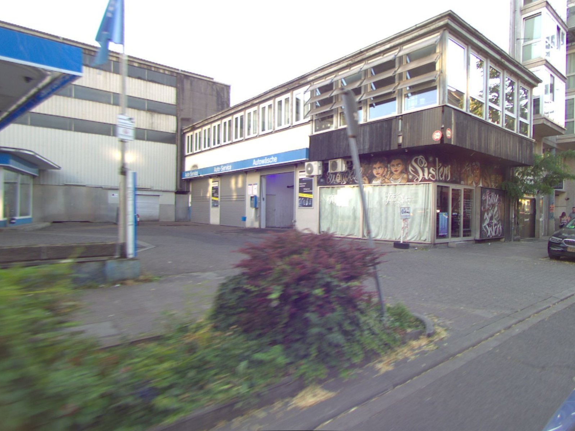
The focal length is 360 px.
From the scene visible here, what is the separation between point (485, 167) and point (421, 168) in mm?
4105

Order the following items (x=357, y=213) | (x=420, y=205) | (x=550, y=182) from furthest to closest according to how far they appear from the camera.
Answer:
(x=550, y=182) → (x=357, y=213) → (x=420, y=205)

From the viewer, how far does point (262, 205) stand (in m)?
20.3

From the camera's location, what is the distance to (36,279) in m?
5.60

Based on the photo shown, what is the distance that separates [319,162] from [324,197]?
174 centimetres

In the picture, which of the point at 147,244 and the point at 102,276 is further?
the point at 147,244

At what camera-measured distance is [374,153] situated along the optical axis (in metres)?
13.8

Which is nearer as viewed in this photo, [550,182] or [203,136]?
[550,182]

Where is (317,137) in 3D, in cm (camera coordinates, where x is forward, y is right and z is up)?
(1564, 131, 332)

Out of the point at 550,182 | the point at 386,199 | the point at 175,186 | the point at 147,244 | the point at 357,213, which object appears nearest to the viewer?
the point at 147,244

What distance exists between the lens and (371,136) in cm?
1327

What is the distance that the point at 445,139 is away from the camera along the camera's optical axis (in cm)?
1105

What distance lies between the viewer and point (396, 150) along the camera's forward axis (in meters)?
13.6

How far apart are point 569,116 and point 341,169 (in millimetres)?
16926

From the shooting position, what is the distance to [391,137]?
12508mm

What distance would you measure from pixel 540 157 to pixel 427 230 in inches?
357

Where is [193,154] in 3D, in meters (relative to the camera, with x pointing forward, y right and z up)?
(26.45, -6.89, 4.33)

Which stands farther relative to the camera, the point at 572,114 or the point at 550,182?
the point at 572,114

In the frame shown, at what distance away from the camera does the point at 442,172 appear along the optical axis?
13097 millimetres

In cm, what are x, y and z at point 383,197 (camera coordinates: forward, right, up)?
(1431, 392, 70)

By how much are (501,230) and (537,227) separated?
19.5 feet

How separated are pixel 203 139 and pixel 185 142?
308 cm

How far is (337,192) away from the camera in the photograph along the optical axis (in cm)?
1574
